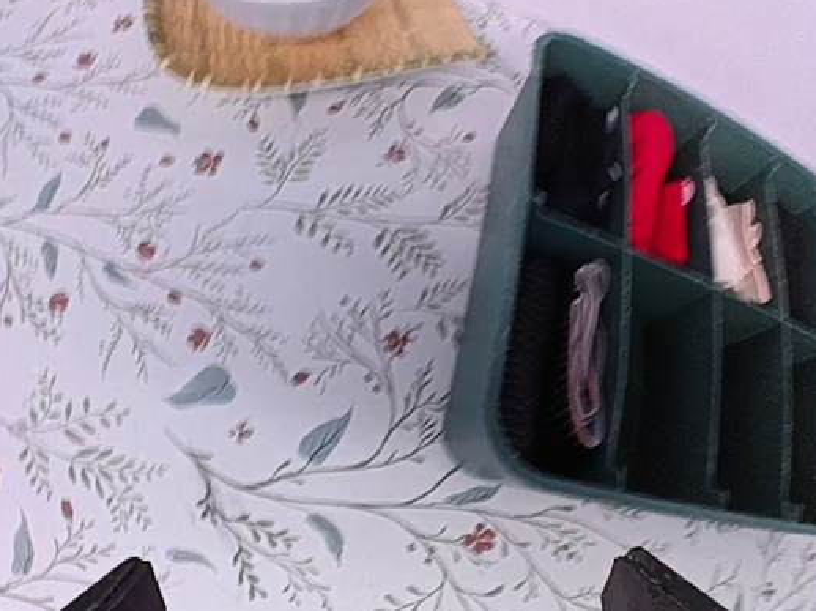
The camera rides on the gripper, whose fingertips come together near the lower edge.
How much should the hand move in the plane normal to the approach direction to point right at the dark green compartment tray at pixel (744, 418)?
Right 214 mm, down 77 mm
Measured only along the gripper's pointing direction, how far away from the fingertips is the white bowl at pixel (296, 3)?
227 mm
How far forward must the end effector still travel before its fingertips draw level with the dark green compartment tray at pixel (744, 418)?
146 mm
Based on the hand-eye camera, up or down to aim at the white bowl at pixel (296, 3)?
Up
